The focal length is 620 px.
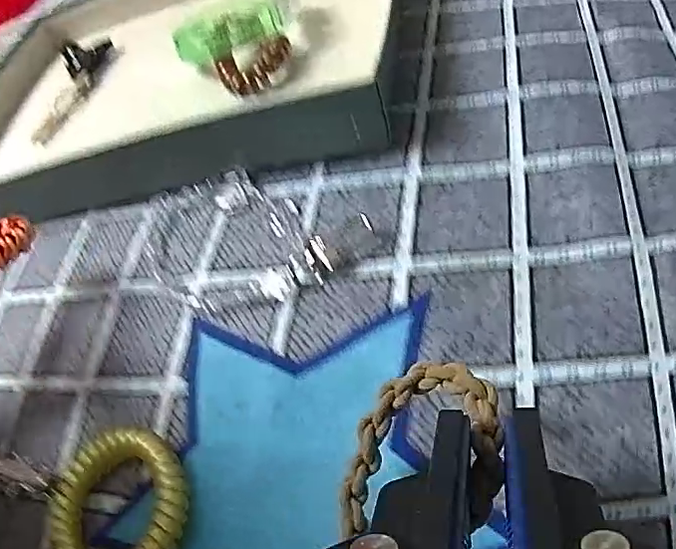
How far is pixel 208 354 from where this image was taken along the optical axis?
20.8 cm

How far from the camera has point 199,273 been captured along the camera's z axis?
0.766 feet

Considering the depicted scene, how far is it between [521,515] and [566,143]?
6.81 inches

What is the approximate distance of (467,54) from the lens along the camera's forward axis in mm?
272

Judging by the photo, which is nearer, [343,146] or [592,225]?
[592,225]

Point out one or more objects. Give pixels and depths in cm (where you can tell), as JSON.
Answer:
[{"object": "blue star", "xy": [274, 423], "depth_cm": 18.5}, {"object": "braided tan bracelet", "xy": [424, 428]}]

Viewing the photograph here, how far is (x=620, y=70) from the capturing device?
23.6cm

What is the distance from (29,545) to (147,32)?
331 millimetres

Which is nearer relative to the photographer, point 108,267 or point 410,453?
point 410,453

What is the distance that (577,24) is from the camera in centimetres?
26.6

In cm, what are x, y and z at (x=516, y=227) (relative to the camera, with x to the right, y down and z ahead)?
(6.0, -1.6, 20.2)

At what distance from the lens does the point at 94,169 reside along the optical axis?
25.8cm

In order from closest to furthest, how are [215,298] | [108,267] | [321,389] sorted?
[321,389] < [215,298] < [108,267]

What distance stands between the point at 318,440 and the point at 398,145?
0.124m

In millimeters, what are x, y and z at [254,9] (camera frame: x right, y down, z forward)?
(-49, -136, 299)

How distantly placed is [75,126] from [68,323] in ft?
0.496

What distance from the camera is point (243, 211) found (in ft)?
0.810

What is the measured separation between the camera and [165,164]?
0.834ft
